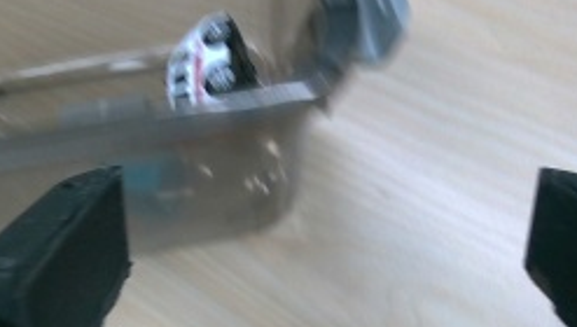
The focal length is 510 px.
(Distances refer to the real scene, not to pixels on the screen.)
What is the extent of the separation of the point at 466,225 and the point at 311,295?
83 millimetres

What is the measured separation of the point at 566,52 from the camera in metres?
0.30

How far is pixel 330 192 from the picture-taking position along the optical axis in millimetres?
260

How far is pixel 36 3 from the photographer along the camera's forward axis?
33.4 centimetres

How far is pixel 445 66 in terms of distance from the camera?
11.63 inches

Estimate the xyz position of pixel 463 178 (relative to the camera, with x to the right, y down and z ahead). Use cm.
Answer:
(9.0, 0.8, 26.1)

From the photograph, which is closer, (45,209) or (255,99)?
(45,209)

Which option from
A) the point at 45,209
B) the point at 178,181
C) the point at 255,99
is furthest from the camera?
the point at 178,181

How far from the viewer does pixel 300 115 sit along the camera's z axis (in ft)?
0.44

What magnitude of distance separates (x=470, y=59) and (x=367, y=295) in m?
0.15

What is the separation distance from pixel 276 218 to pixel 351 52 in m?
0.13

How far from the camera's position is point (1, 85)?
0.988ft

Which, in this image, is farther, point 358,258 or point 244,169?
point 358,258

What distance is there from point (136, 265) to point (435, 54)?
0.20m

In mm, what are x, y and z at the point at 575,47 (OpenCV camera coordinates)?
(169, -68, 299)

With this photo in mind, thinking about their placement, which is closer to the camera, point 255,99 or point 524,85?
point 255,99

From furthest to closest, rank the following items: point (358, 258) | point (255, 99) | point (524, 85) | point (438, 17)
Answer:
point (438, 17) > point (524, 85) > point (358, 258) > point (255, 99)

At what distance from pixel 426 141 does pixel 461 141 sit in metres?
0.02

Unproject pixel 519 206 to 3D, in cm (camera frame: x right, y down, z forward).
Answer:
(11.4, 2.1, 25.2)

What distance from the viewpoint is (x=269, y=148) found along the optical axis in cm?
16.9

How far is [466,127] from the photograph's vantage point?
0.28 meters

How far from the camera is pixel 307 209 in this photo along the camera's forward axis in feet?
0.84

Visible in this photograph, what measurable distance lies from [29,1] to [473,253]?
316 millimetres
